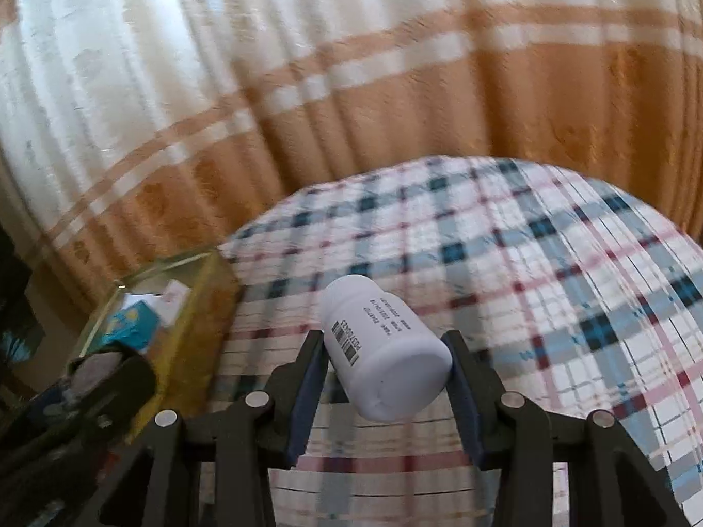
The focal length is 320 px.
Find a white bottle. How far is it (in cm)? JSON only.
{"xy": [384, 350], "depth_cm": 8.6}
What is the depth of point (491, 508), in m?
0.109
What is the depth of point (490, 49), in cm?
34.6
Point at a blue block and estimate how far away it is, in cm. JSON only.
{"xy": [133, 324], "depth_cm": 23.9}
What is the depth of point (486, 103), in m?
0.410
